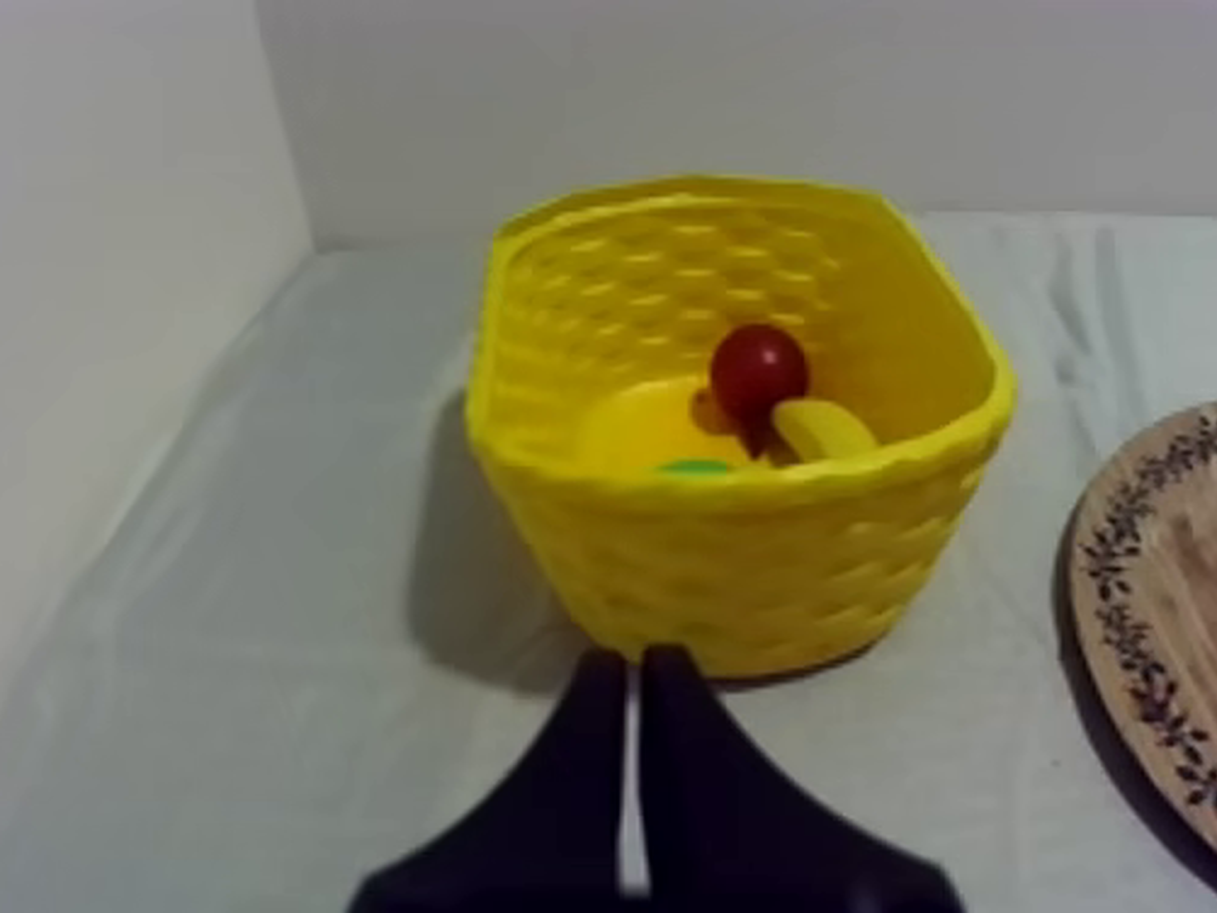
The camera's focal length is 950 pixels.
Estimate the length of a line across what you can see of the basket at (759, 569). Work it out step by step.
Actual size: about 18.5 cm
Opposite edges: (470, 381), (982, 467)
Apparent size = sqrt((982 - 470)^2 + (467 - 381)^2) = 519 px
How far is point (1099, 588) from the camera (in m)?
0.354
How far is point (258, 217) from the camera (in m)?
0.656
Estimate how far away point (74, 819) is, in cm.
32.9
